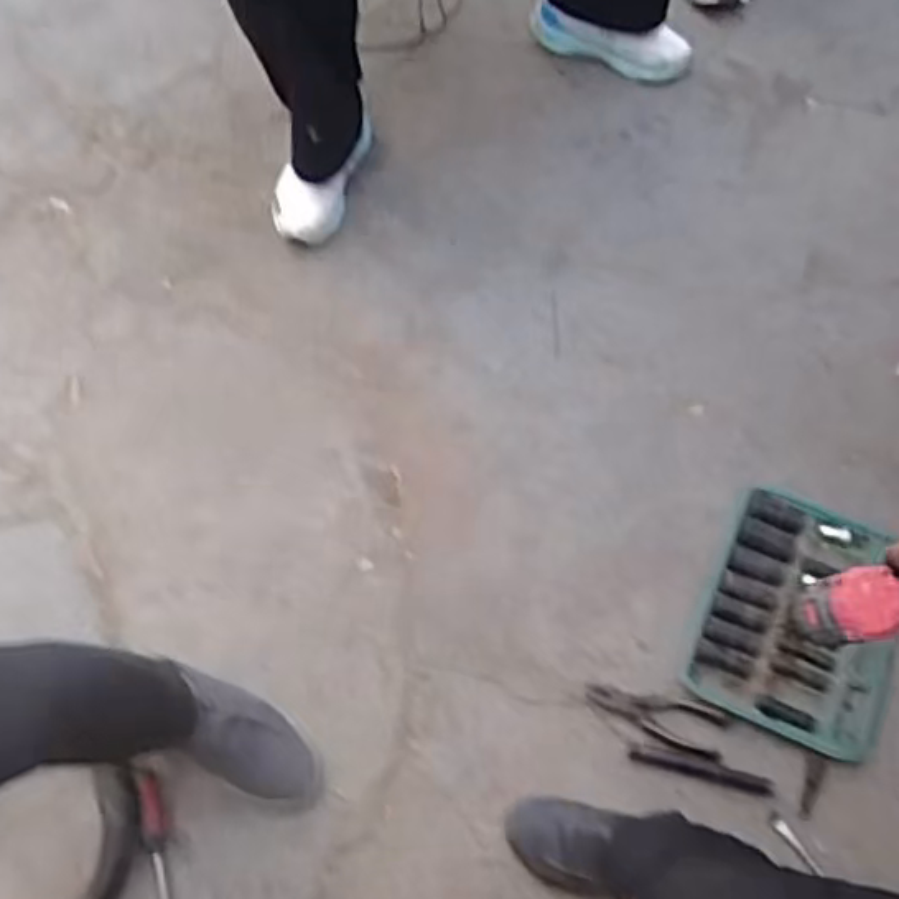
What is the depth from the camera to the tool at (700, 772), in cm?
121.6
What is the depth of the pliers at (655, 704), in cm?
124.4
